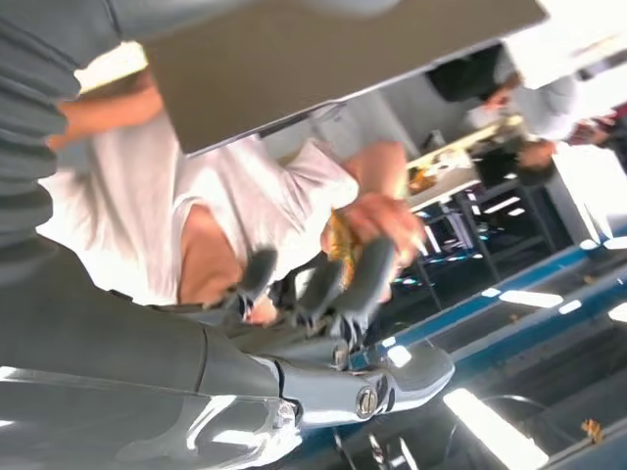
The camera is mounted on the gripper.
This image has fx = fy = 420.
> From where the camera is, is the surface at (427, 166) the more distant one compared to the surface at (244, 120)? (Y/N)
Y.
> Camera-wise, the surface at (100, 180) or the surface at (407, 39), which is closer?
surface at (407, 39)
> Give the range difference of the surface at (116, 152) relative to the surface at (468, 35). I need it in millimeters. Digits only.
262
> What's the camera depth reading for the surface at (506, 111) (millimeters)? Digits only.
2495
